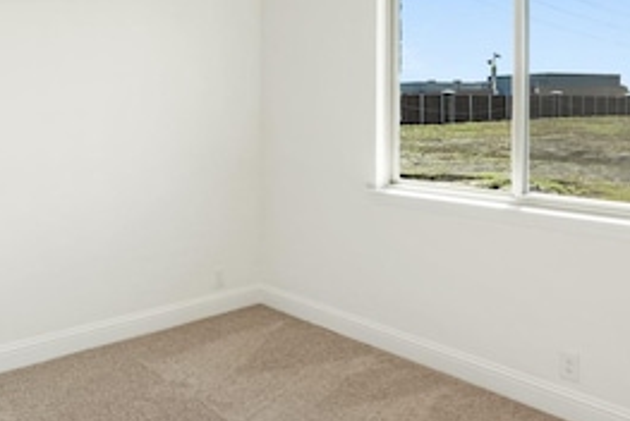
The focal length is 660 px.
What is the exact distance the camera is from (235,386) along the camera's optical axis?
3501 mm

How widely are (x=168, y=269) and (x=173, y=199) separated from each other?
0.44 meters

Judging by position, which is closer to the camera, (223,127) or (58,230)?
(58,230)

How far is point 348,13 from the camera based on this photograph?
399 cm

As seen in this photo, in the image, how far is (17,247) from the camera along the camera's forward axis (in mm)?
3454

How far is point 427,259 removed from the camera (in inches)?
150

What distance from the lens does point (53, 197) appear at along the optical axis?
11.7ft

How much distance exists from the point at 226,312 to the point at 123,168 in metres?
1.26

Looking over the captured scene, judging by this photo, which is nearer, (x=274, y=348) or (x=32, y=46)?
(x=32, y=46)

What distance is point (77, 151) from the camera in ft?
11.9

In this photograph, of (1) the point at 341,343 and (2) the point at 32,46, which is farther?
(1) the point at 341,343

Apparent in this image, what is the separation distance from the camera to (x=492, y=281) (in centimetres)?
355

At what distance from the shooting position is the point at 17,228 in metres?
3.44

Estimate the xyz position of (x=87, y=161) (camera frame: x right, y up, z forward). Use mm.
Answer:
(-1319, 283, 3683)

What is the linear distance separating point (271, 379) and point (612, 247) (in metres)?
1.73

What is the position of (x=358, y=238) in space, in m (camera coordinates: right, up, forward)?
(0.23, -0.14, 4.15)

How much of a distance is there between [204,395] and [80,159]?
4.74 feet

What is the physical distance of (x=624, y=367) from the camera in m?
3.16

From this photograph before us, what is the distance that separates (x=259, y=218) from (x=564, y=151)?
6.85ft

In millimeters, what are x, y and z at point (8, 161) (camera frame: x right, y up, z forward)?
(-1632, 256, 3338)

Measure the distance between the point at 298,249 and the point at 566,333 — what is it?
1757mm
